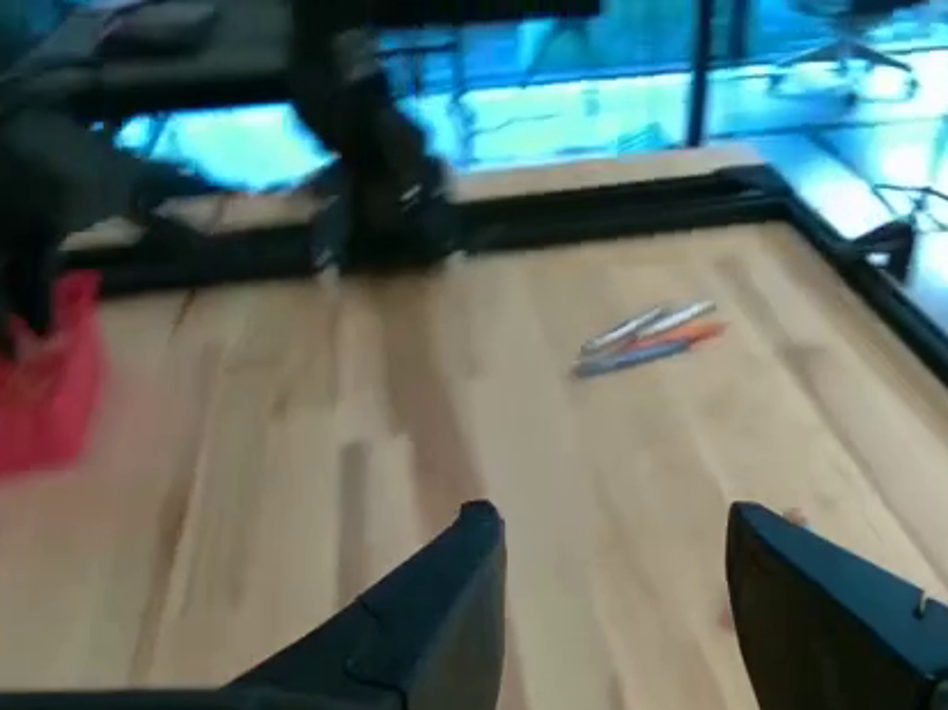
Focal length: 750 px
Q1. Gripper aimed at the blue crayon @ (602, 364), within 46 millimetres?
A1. No

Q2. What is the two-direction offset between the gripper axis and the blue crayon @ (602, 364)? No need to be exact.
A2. It's 2 centimetres right and 10 centimetres down in the gripper's frame.

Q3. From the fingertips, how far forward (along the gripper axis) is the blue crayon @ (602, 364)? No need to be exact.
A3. 41 centimetres from the fingertips.

